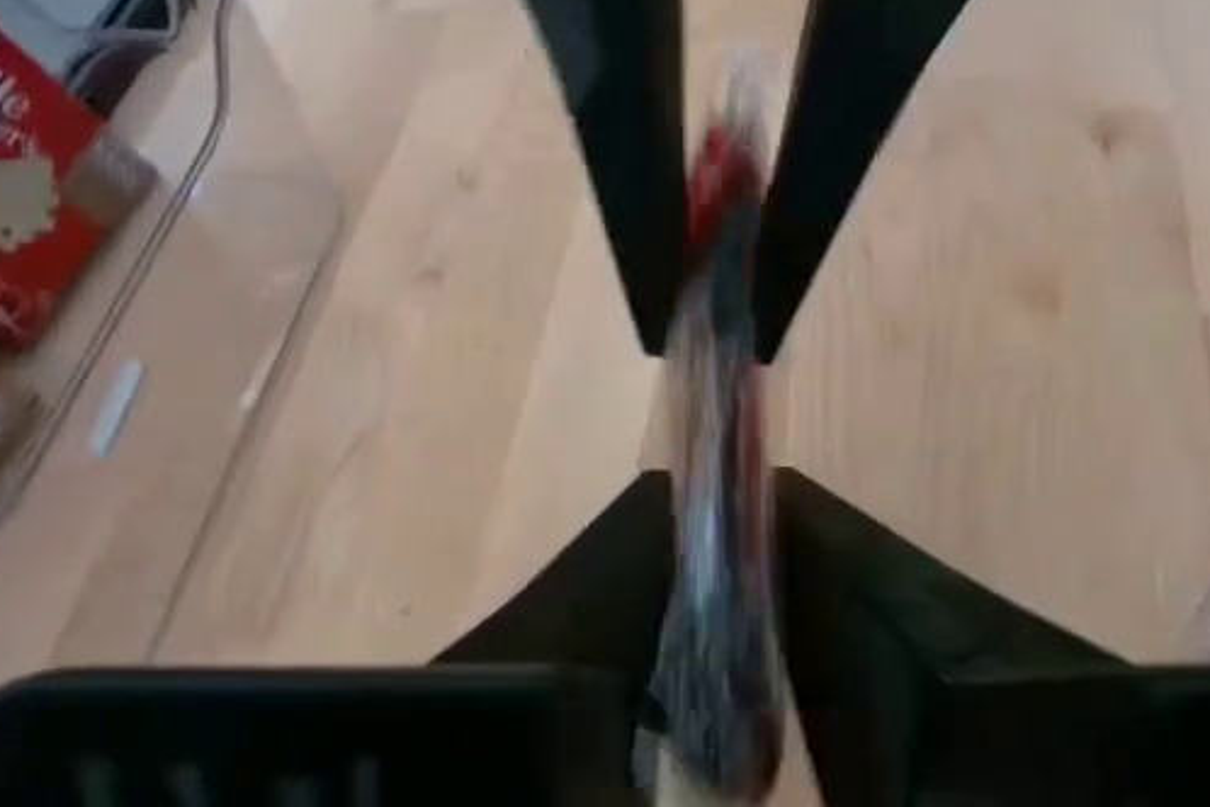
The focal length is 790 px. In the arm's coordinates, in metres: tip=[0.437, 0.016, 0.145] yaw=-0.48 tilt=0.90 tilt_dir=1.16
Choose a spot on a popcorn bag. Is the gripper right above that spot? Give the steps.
Popcorn bag: pixel (3, 176)
Where the gripper would land: (723, 514)
Offset right in the image ≈ -0.270 m
Offset up in the image ≈ 0.184 m
Image right, in the arm's axes = (cos(yaw), sin(yaw)) = (cos(-0.48), sin(-0.48)) = (0.887, -0.462)
Image up, in the arm's axes = (-sin(yaw), cos(yaw)) = (0.462, 0.887)
Move = offset right × image right + offset up × image up = -0.270 × (0.887, -0.462) + 0.184 × (0.462, 0.887) = (-0.154, 0.288) m
Goal = tip + move = (0.437, 0.016) + (-0.154, 0.288) = (0.283, 0.304) m
Length of the move = √((-0.154)² + 0.288²) = 0.327 m
Lined up (within 0.02 m)? 0.327 ≥ 0.02, so no
